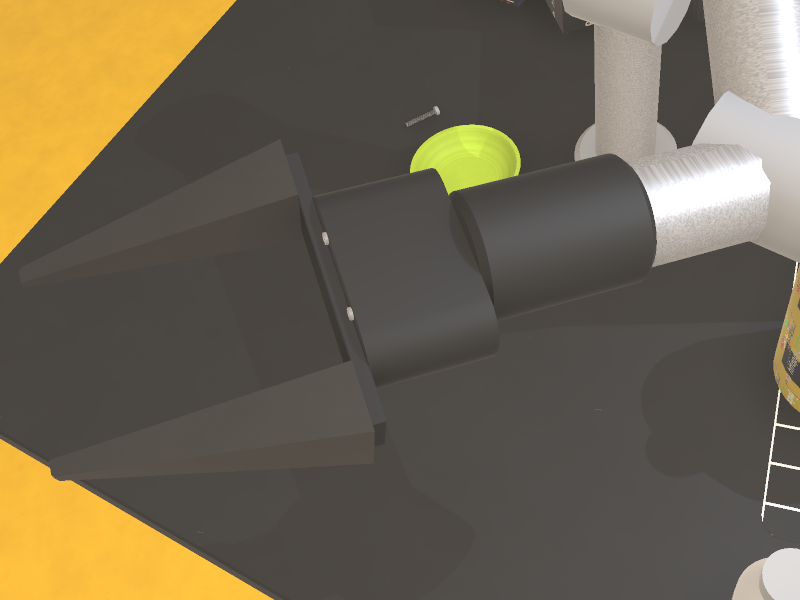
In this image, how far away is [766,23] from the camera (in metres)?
0.407

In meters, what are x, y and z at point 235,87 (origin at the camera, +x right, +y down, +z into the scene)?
(-0.153, -0.197, 0.920)

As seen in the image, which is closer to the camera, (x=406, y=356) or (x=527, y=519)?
(x=406, y=356)

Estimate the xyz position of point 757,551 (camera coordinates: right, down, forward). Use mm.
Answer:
(219, 154, 608)

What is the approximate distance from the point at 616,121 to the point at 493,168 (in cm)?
13.1

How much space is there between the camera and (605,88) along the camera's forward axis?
685 millimetres

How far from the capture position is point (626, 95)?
0.679 meters

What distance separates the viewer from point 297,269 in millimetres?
790

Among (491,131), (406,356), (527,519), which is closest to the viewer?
(406,356)

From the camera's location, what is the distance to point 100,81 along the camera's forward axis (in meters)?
2.141

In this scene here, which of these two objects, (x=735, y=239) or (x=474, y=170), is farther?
(x=474, y=170)

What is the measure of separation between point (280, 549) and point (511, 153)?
0.358m

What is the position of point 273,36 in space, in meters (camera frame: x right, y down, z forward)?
(-0.121, -0.253, 0.951)

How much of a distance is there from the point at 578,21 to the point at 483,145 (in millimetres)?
161

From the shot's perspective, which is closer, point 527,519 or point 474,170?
point 527,519

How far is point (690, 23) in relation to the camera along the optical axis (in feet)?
2.842

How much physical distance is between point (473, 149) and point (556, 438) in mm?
267

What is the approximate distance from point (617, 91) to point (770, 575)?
34.2 centimetres

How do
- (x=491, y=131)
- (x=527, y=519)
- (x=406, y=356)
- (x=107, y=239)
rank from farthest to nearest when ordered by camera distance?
(x=491, y=131), (x=527, y=519), (x=107, y=239), (x=406, y=356)

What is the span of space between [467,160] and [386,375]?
479 mm

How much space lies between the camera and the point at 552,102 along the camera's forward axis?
842mm

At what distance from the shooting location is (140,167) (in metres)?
0.883

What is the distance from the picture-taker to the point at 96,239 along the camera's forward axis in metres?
0.385
